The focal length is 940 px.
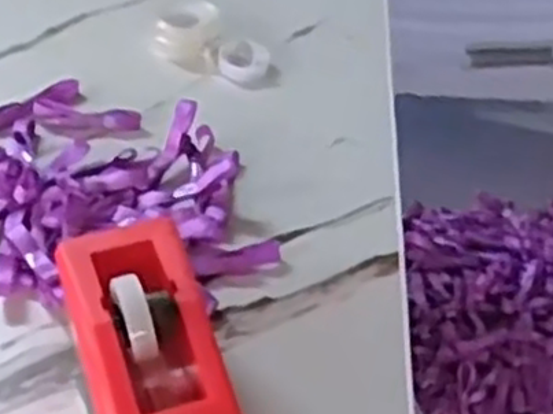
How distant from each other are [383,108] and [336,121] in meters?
0.03

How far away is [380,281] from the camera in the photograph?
0.52m

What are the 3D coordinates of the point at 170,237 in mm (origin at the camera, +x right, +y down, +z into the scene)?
(-50, 15, 441)

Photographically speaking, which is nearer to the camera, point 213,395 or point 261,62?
point 213,395

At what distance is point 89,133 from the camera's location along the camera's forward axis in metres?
0.61

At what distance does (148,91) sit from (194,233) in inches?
6.71

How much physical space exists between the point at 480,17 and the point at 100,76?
3.983 feet

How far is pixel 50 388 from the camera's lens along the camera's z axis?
45.7cm

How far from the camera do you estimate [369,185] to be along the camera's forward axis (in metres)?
0.58

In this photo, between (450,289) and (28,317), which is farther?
(450,289)

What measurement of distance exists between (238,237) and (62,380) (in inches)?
5.31

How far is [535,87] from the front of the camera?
1772mm

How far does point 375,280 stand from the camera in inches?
20.44

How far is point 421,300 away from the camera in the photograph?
2.981 ft

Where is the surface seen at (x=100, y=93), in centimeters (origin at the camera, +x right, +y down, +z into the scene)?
(-12.1, -7.8, 64.7)

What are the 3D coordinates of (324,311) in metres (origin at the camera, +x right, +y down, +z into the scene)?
(0.026, 0.056, 0.502)

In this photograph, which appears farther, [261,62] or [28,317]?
[261,62]

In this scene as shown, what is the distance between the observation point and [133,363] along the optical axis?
1.276ft

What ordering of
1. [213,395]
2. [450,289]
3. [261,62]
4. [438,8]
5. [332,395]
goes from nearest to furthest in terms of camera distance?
[213,395]
[332,395]
[261,62]
[450,289]
[438,8]

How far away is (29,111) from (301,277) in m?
0.23

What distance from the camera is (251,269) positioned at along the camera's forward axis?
1.710 ft

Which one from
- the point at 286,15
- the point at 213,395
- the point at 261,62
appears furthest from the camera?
the point at 286,15

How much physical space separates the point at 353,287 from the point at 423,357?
0.36 m
